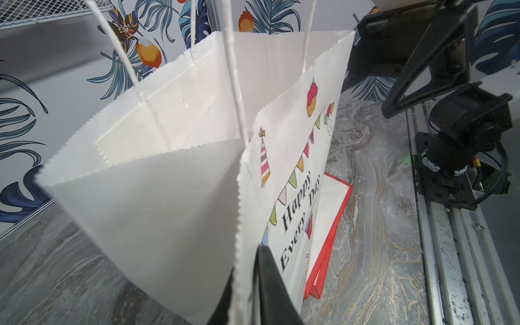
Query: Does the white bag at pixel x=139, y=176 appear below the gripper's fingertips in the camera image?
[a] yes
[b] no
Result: [b]
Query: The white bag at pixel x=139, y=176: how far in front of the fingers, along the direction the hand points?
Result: 5 millimeters.
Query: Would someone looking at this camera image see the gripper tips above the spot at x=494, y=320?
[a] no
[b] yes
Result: [b]
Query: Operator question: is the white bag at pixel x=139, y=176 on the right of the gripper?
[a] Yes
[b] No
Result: [b]
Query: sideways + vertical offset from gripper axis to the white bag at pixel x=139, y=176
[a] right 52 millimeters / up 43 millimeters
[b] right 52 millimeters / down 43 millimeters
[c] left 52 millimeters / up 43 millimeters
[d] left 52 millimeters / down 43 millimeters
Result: [c]
